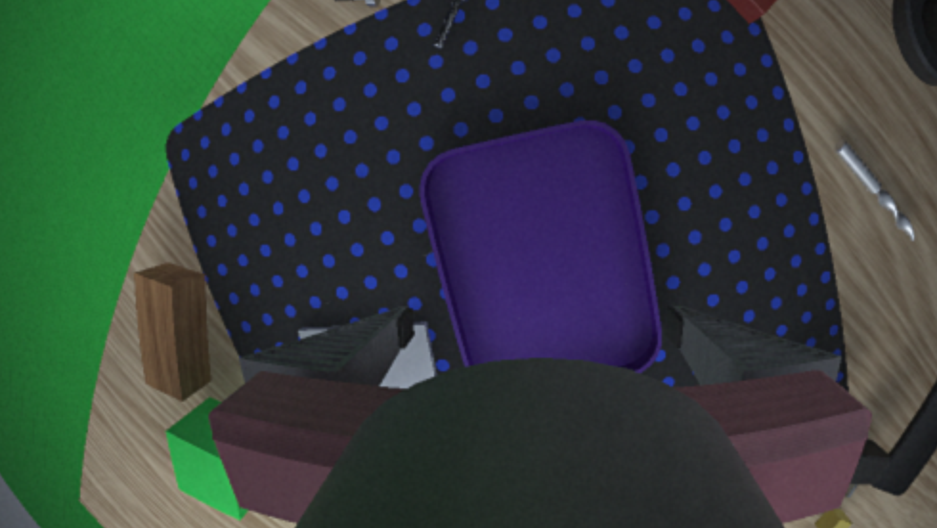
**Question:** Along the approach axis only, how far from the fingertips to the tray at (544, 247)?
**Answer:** 110 millimetres

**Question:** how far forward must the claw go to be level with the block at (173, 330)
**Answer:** 67 millimetres

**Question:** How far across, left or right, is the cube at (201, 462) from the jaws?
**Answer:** 236 millimetres left

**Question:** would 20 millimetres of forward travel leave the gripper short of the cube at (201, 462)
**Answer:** yep

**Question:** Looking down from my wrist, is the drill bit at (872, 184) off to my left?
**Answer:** nope

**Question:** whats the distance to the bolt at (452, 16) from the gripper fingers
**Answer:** 187 millimetres

